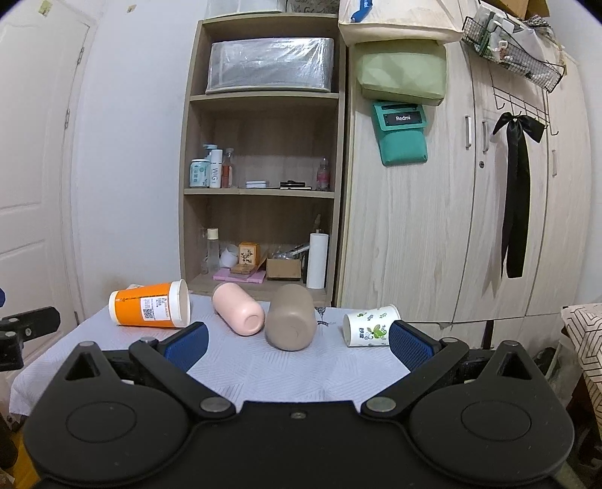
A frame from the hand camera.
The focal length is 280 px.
Q1. Now find how far the wooden wardrobe @ column 451, row 211 is from the table @ column 293, row 366. Measure in centimetres. Number only.
A1. 62.3

Q2. Kindly provide the distance between the point at column 257, row 152 and the pink cup @ column 237, row 313. Measure in centimetres. Number only.
A2. 76.8

Q3. Please estimate how far the orange cup @ column 150, row 309 lies from the small white paper cup @ column 369, row 325. Measure in centimetres. Number only.
A3. 33.8

Q4. How far is the small white paper cup @ column 369, row 325 from me, looking through this camera in centimetres? Number only.
A4. 40.2

Q5. Is distance camera to the taupe cup @ column 290, row 316 smaller than 24cm? (yes/no)
A5. no

Q6. I need to know: is the pink cup @ column 237, row 313 over 90cm from the camera? (yes/no)
A6. no

